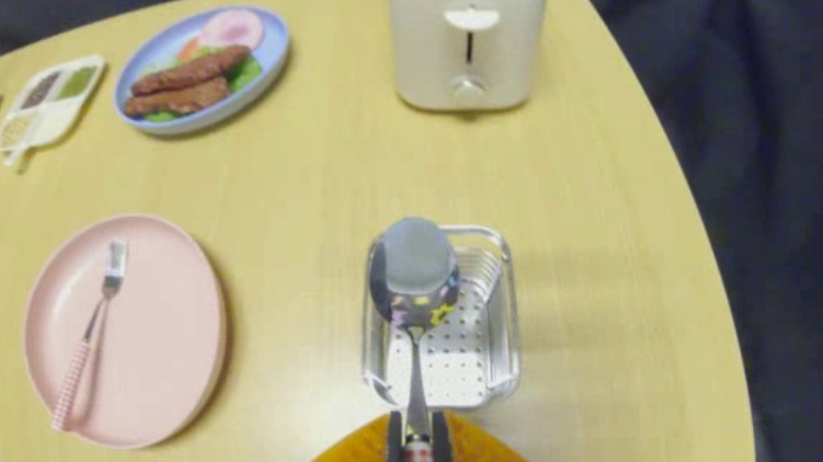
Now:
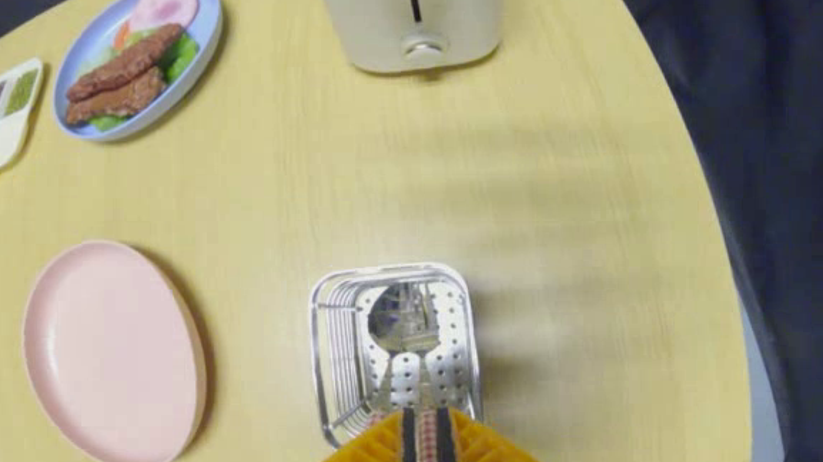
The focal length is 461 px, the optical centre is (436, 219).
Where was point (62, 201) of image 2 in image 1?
[100, 185]
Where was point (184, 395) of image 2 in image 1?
[193, 377]
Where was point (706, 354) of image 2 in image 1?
[708, 369]
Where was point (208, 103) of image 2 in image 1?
[265, 116]
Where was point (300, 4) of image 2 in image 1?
[358, 48]
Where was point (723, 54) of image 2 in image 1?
[722, 137]
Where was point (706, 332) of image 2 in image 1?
[707, 349]
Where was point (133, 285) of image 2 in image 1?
[168, 259]
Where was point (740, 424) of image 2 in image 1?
[744, 439]
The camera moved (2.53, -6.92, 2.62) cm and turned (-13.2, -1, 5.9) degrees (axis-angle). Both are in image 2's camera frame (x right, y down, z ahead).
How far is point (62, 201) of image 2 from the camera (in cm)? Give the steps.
Match in image 1: (100, 185)
Lens distortion: too large to triangulate
Estimated depth ≈ 33.2 cm
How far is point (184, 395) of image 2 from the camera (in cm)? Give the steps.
Match in image 1: (193, 377)
Lens distortion: too large to triangulate
Estimated depth ≈ 27.8 cm
